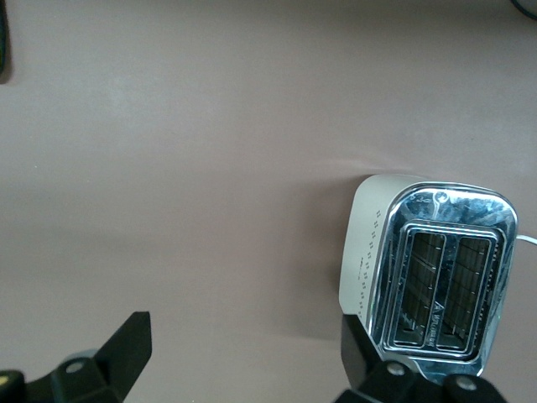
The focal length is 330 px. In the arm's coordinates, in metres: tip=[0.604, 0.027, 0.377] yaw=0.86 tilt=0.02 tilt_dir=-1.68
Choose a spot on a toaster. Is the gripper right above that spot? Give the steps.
Toaster: pixel (430, 245)
Where the gripper would land: (264, 210)
Gap right in the image ≈ 0.194 m
Gap up in the image ≈ -0.019 m
Image right, in the arm's axes = (cos(yaw), sin(yaw)) = (cos(0.86), sin(0.86)) = (0.652, 0.758)
Image up, in the arm's axes = (-sin(yaw), cos(yaw)) = (-0.758, 0.652)
Move = gap right · image right + gap up · image up = 0.194 · (0.652, 0.758) + (-0.019) · (-0.758, 0.652) = (0.141, 0.135) m
Goal = tip + move = (0.604, 0.027) + (0.141, 0.135) = (0.745, 0.162) m
Length of the move = √(0.141² + 0.135²) = 0.195 m
Lined up (within 0.02 m)? 0.195 ≥ 0.02, so no
